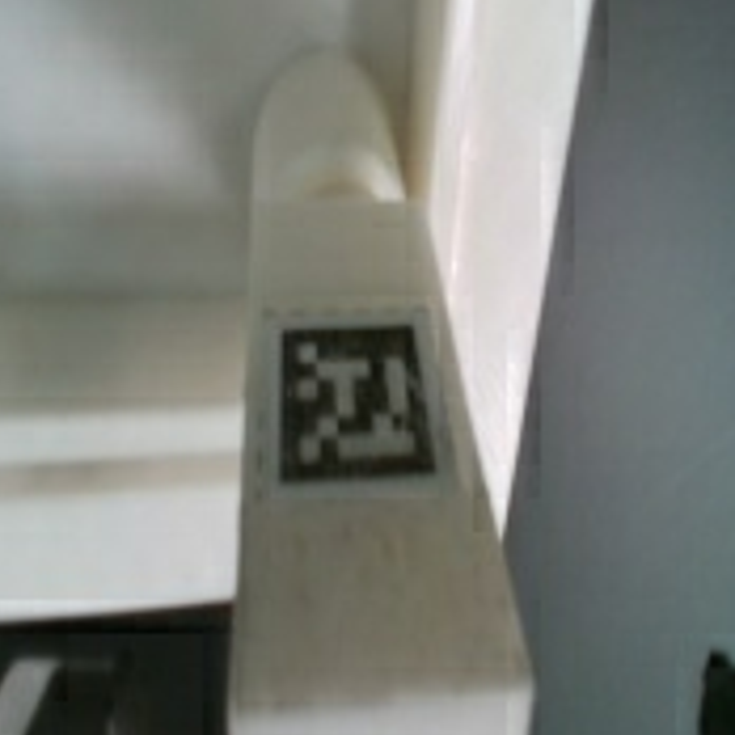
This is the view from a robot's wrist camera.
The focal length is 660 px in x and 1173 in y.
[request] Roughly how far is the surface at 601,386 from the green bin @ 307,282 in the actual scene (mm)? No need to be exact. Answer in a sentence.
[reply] I can't see the green bin here.
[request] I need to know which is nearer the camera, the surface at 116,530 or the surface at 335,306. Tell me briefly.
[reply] The surface at 335,306, I think.
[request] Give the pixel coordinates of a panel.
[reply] 69,420
